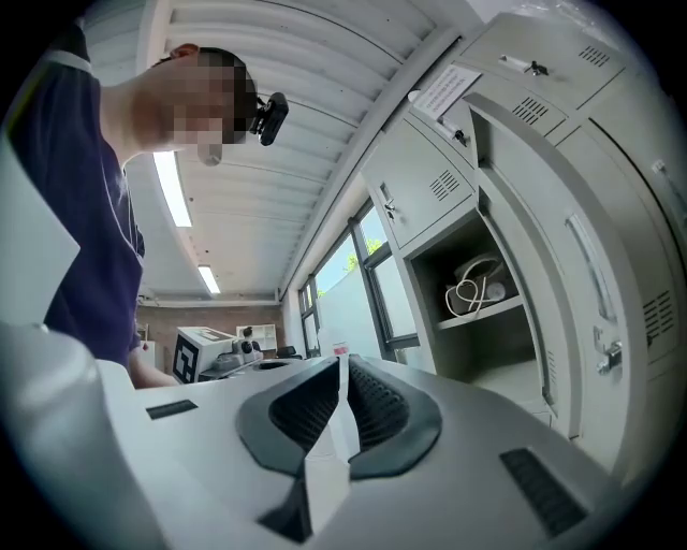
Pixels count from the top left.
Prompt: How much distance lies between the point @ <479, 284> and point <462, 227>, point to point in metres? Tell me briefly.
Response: Somewhere around 0.16 m.

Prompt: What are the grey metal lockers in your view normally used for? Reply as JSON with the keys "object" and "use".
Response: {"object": "grey metal lockers", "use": "storing belongings or equipment"}

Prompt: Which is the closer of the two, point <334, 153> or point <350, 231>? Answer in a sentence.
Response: It's point <334, 153>.

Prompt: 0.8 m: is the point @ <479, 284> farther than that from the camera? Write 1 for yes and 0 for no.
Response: 0

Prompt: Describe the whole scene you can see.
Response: You are in a room with a white ribbed ceiling, strip lights and a row of windows. A person in a dark top with a device strapped to their head stands on the left, while grey metal lockers fill the right side, one of them open with a pale cable on its shelf. Your own pale gripper body with dark, ridged parts takes up the bottom of the view.

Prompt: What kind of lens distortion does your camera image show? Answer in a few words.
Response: Strong fisheye distortion

